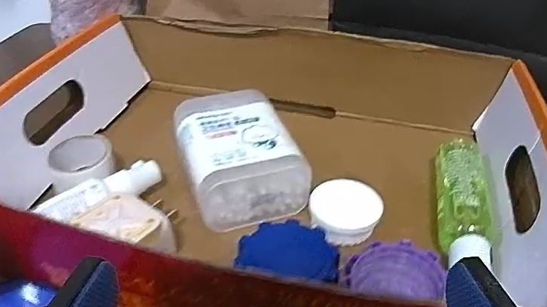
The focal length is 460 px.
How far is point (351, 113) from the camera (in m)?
0.359
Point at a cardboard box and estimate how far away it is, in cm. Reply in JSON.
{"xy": [261, 299], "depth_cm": 15.4}
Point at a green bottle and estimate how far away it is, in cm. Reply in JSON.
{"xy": [466, 196], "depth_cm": 23.6}
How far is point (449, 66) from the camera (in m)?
0.318
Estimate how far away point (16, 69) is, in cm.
43.9
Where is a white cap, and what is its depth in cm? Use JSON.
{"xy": [344, 208], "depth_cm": 24.8}
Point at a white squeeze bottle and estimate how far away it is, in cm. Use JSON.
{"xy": [116, 185], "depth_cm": 25.0}
